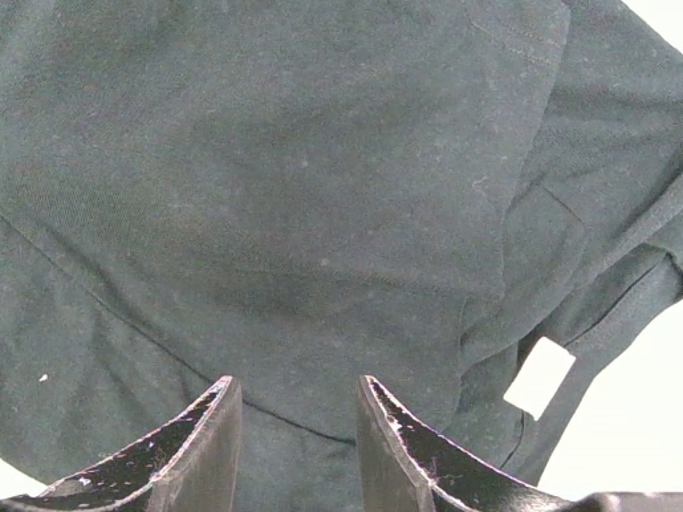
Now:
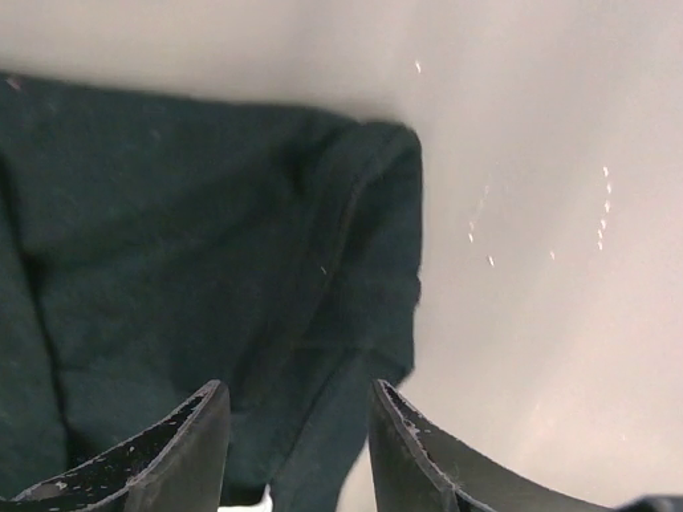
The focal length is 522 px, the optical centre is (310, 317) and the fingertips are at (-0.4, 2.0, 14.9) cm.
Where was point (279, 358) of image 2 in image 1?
[617, 248]
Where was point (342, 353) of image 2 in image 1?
[663, 254]
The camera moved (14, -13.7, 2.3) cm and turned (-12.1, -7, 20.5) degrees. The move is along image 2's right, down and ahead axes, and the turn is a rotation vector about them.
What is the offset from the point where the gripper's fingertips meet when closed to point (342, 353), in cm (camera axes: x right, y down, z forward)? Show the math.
Match in image 1: (663, 254)
Lens distortion: small
Without the rotation = (663, 254) rotated by (12.1, 7, -20.5) degrees = (723, -31)
Parallax in y = -31 - 353 = -384 px
Pixels from centre = -31 - 317 = -348 px
Depth = (focal length * move down - pixels from centre * move ahead) / parallax = (522 * (-13.7) - (-348) * 2.3) / (-384) = (-7151.4 - (-800.4)) / (-384) = -6351 / (-384) = 16.5 cm
Right of the camera = (x - centre x) * depth / focal length = (342 - 310) * 16.5 / 522 = 1.0 cm
Down from the camera = (y - centre y) * depth / focal length = (353 - 317) * 16.5 / 522 = 1.1 cm
Offset = (right, down, depth) - fingertips = (1.0, 1.1, 16.5) - (-0.4, 2.0, 14.9) = (1.4, -0.9, 1.6) cm
Between the fingers? no
